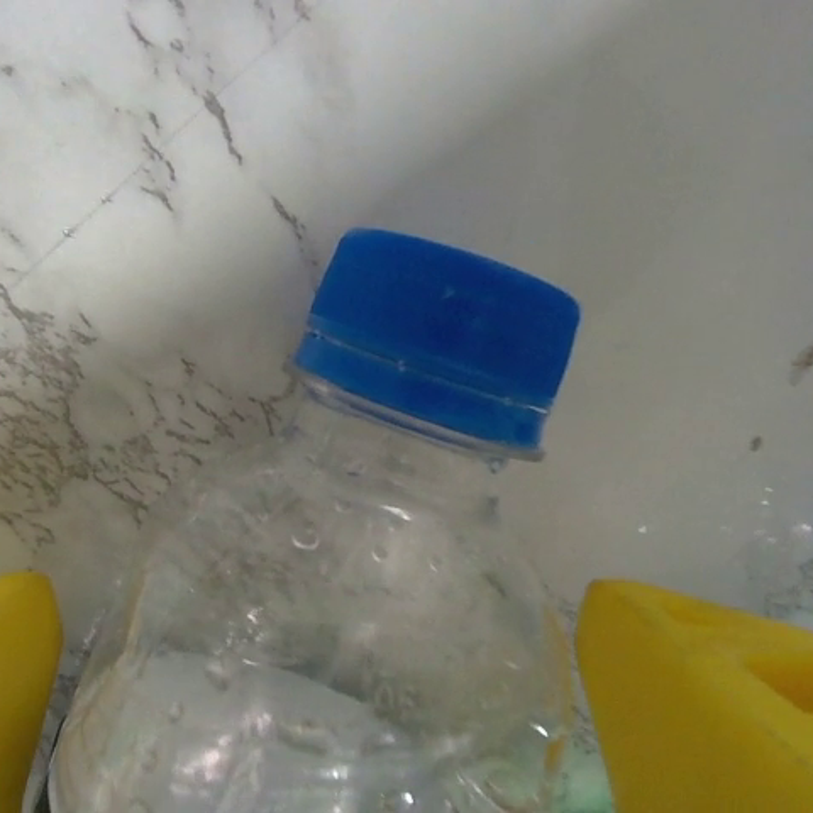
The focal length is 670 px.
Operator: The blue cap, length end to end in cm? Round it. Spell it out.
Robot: Three centimetres
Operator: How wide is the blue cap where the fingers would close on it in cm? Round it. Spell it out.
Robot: Two centimetres
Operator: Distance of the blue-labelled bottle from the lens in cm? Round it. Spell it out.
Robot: Eight centimetres
